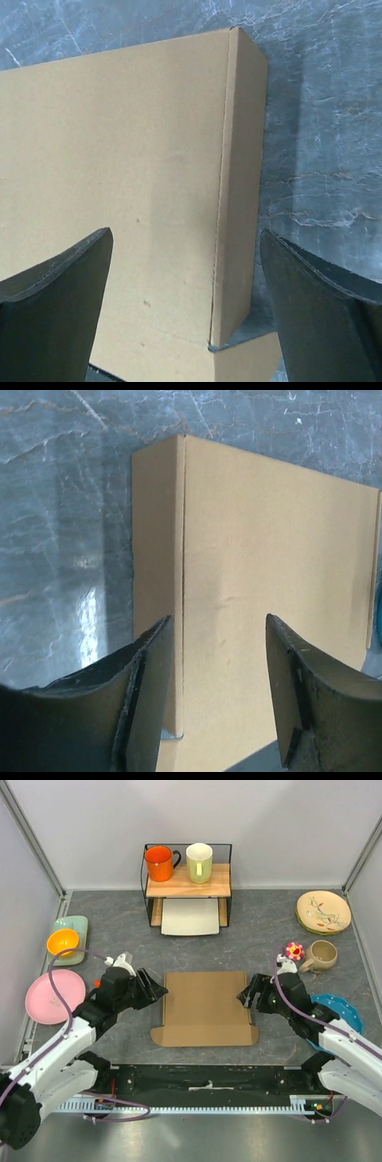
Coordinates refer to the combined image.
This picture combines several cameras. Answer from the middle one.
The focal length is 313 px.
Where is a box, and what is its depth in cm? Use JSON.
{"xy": [274, 541], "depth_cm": 22.9}
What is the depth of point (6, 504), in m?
0.173
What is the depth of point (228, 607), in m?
0.208
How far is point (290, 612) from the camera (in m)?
0.253
